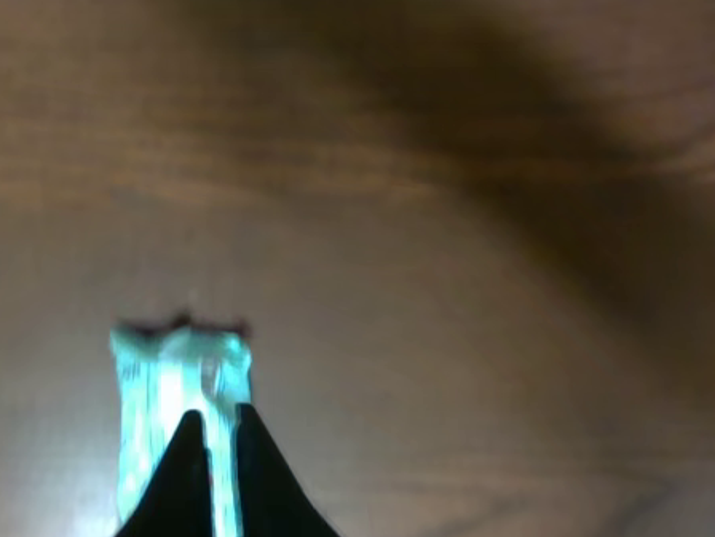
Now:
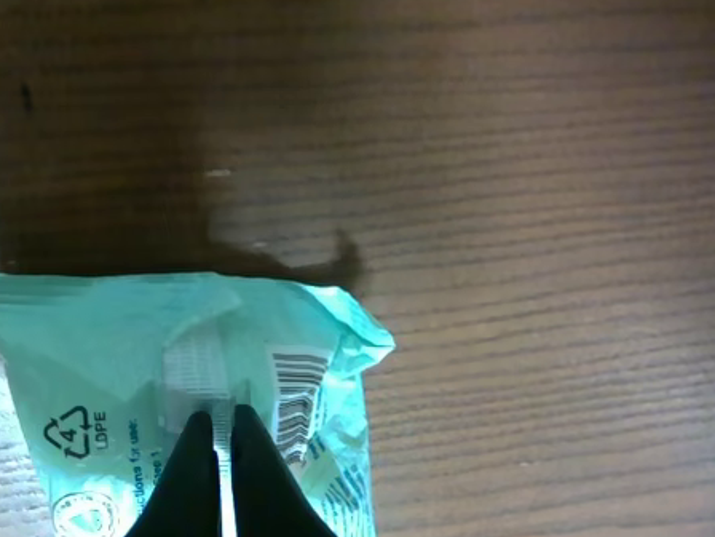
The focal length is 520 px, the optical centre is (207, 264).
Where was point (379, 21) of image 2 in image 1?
[249, 247]
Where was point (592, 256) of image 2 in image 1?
[355, 335]
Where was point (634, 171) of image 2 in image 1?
[365, 299]
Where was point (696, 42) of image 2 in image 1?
[376, 252]
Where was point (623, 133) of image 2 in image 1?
[355, 284]
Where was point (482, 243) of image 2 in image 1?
[302, 327]
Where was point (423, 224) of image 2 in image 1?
[275, 318]
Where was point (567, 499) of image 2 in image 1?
[376, 466]
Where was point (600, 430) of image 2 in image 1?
[385, 425]
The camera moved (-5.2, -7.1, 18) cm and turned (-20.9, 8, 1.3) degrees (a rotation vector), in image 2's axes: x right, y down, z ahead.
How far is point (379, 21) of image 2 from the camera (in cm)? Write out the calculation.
Same point in image 1: (249, 247)
Lens distortion: small
Corrected for the turn = (249, 247) rotated by (20.9, -8, -1.3) degrees = (173, 45)
Parallax in x = 173 - 379 = -206 px
Pixels from centre = 173 - 207 = -34 px
Depth = (focal length · move right - pixels from centre · move ahead) / parallax = (520 · (-5.2) - (-34) · 18) / (-206) = (-2704 - (-612)) / (-206) = -2092 / (-206) = 10.2 cm
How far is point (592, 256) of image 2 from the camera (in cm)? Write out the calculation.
Same point in image 1: (355, 335)
Lens distortion: small
Corrected for the turn = (355, 335) rotated by (20.9, -8, -1.3) degrees = (280, 141)
Parallax in x = 280 - 592 = -312 px
Pixels from centre = 280 - 207 = 73 px
Depth = (focal length · move right - pixels from centre · move ahead) / parallax = (520 · (-5.2) - 73 · 18) / (-312) = (-2704 - 1314) / (-312) = -4018 / (-312) = 12.9 cm
